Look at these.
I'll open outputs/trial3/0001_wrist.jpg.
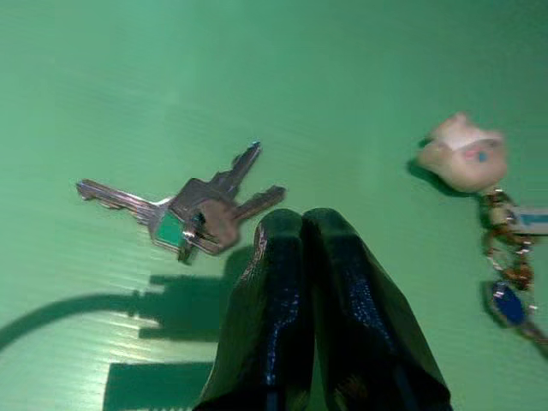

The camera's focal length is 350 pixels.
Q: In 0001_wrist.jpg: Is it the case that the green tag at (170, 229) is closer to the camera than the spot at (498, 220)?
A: Yep
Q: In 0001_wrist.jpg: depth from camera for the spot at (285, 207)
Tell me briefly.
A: Somewhere near 13.2 centimeters.
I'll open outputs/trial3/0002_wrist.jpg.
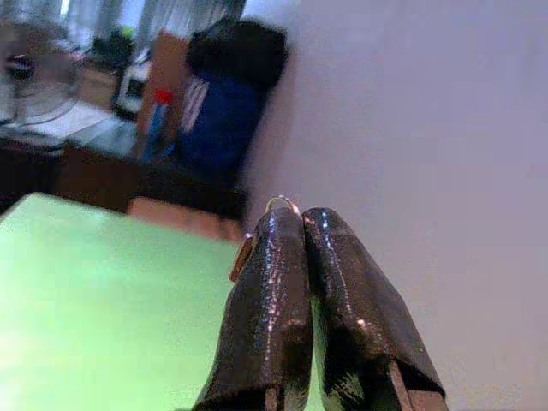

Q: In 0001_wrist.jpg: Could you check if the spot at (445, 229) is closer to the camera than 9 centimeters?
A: Nope
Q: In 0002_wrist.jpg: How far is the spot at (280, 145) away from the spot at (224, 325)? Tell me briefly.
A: Best guess: 83.5 centimeters.
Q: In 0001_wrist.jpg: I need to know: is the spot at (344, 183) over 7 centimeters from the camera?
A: Yep
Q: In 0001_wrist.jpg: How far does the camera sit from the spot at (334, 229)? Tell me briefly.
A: Roughly 8.0 centimeters.
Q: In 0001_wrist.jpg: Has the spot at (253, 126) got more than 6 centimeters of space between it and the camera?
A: Yep
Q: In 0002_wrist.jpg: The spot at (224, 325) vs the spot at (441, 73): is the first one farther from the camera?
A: Nope
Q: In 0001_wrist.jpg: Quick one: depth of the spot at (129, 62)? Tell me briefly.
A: That's 14.3 centimeters.
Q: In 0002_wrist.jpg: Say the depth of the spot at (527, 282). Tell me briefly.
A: Looks like 27.2 centimeters.
